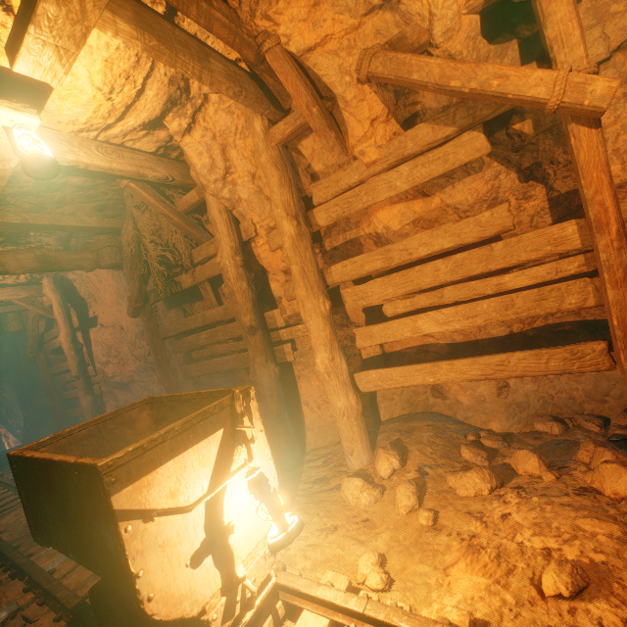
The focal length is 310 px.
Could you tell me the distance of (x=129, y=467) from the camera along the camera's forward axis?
1502mm

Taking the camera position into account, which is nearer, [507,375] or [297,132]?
[507,375]

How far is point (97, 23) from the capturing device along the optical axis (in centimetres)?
202

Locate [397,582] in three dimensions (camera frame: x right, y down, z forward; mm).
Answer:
(590, 1895, 2209)

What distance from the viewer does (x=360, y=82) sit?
2.88 m

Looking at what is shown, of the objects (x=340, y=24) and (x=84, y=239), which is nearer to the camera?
(x=340, y=24)

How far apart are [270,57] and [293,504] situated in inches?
170

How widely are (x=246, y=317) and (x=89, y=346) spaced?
252 inches

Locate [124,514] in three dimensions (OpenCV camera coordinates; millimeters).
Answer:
(-870, 929, 1446)

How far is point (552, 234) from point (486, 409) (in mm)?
2121

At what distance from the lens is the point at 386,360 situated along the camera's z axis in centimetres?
426

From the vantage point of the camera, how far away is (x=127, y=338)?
24.0ft

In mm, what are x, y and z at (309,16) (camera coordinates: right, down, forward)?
(-36, -2449, 2582)

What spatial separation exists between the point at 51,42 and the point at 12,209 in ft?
12.4

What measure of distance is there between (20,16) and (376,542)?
4401 mm

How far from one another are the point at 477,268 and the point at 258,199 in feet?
9.21

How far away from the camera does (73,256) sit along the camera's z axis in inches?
205

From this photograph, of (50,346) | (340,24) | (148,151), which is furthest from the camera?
(50,346)

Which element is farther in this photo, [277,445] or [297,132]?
[277,445]

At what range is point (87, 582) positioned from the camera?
2883mm

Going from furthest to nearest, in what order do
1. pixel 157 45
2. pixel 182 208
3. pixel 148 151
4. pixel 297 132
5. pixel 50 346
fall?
1. pixel 50 346
2. pixel 182 208
3. pixel 148 151
4. pixel 297 132
5. pixel 157 45

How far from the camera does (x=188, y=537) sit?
166 centimetres

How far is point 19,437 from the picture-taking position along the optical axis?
46.7 ft
